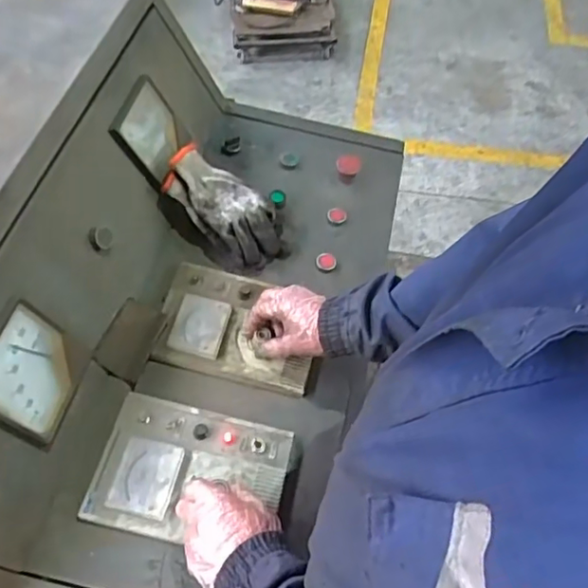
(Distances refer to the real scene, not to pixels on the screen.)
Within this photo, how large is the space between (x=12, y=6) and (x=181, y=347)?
1.782ft

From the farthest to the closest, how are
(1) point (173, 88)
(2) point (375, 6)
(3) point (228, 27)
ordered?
1. (3) point (228, 27)
2. (2) point (375, 6)
3. (1) point (173, 88)

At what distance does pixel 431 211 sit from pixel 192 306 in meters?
1.692

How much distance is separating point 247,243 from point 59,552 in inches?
17.85

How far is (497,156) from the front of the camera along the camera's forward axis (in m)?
2.281

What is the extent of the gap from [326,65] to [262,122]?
157.4cm

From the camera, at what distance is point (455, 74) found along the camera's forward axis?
229.6 cm

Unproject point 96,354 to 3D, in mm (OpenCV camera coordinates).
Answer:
(-251, 76, 733)

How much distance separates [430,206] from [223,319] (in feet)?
5.535

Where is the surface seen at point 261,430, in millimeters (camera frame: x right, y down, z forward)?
(-40, 168, 711)

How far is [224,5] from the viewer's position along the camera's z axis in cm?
248.2

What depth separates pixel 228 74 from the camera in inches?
101.69

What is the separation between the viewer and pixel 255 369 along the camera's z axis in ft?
2.496

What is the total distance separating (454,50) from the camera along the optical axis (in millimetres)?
2276

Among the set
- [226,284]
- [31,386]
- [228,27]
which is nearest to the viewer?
[31,386]

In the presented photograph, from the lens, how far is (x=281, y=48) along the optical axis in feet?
7.981

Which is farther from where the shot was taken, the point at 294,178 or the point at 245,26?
the point at 245,26

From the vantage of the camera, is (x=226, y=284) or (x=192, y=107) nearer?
(x=226, y=284)

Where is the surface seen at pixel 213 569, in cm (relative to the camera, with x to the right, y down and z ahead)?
(-7.8, 26.7, 56.0)

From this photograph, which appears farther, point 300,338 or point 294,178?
point 294,178

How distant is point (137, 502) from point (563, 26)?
2.245 m

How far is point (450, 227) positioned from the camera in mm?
2307

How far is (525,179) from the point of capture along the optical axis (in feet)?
7.467
